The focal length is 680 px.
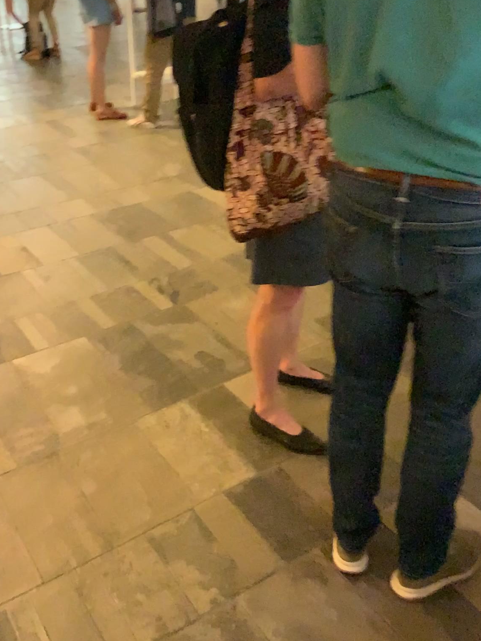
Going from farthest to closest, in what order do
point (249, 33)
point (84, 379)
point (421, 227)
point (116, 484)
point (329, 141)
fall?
point (84, 379) → point (116, 484) → point (249, 33) → point (329, 141) → point (421, 227)

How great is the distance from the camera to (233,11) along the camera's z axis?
4.86 ft

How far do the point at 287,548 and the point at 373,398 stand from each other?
1.76 feet

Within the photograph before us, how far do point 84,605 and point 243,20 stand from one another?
4.59 ft

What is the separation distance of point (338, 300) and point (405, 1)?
615mm

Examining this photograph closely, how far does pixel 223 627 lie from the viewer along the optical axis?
157cm

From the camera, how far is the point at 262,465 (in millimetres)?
2015

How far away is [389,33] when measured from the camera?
3.46 ft

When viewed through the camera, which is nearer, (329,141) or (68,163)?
(329,141)

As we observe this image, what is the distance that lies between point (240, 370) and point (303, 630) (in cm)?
103

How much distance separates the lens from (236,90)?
1529 millimetres

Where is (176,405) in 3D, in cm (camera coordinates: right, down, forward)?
(-21, 28, 227)

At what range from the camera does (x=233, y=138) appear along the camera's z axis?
1586 mm

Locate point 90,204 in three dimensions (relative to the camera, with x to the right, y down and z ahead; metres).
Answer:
(-0.85, -0.65, 3.81)

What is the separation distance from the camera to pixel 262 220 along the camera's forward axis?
5.32 ft

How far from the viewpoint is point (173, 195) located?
153 inches

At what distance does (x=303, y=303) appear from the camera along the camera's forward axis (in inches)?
85.9

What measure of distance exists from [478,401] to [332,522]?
88 centimetres

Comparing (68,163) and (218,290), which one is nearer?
(218,290)

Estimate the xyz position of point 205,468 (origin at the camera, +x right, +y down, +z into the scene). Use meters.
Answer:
(-0.10, 0.44, 2.01)

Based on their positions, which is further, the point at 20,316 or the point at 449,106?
the point at 20,316

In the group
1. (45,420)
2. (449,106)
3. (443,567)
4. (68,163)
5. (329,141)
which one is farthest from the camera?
(68,163)

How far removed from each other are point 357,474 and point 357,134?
774 mm
